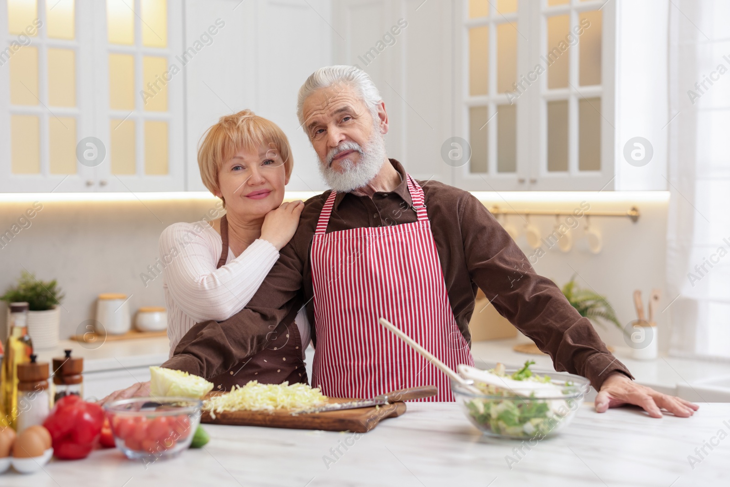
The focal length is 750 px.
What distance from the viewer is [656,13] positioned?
2748mm

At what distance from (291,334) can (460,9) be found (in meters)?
1.80

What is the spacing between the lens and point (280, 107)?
3.30 m

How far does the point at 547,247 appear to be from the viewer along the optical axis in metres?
3.32

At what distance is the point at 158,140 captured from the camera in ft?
10.1

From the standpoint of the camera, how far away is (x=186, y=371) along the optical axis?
1.53 m

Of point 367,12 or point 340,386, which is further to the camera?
point 367,12

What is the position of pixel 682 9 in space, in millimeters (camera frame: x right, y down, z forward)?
(1133, -835, 2670)

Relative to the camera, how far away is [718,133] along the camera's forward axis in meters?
2.64

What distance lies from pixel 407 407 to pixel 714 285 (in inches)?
67.1

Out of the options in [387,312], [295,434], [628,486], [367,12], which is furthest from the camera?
[367,12]

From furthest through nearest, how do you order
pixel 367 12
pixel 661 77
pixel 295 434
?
pixel 367 12
pixel 661 77
pixel 295 434

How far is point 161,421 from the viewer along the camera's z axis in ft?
3.65

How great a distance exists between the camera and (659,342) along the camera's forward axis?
9.57 ft

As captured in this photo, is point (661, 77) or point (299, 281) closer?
point (299, 281)

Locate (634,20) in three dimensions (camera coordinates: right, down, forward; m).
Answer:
(0.98, -0.81, 2.72)

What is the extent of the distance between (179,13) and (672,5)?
191cm

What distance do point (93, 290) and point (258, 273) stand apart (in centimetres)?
191

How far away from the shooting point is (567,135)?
112 inches

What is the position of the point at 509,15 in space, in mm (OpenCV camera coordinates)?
(576, -908, 2986)

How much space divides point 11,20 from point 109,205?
0.91 m

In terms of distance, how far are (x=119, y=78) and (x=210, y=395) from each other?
189 centimetres
